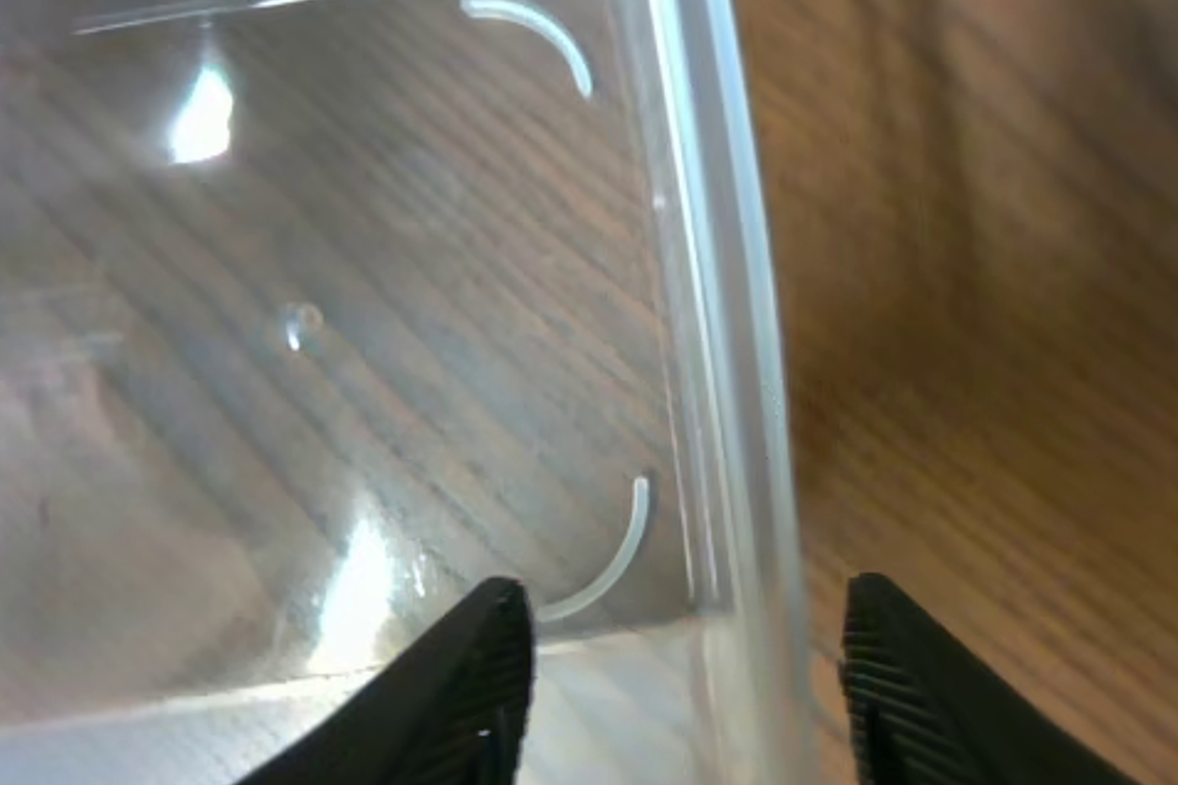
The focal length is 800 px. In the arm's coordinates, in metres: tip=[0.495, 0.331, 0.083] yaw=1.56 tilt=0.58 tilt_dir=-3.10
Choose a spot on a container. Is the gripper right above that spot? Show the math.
Container: pixel (339, 341)
Going straight down, the gripper lands at: (688, 561)
Gap right in the image ≈ -0.082 m
Gap up in the image ≈ 0.048 m
Image right, in the arm's axes = (cos(yaw), sin(yaw)) = (cos(1.56), sin(1.56)) = (0.011, 1.000)
Image up, in the arm's axes = (-sin(yaw), cos(yaw)) = (-1.000, 0.011)
Move = gap right · image right + gap up · image up = -0.082 · (0.011, 1.000) + 0.048 · (-1.000, 0.011) = (-0.049, -0.081) m
Target = tip + move = (0.495, 0.331) + (-0.049, -0.081) = (0.446, 0.250) m
Length of the move = √((-0.049)² + (-0.081)²) = 0.095 m
Lined up (within 0.02 m)? 0.095 ≥ 0.02, so no
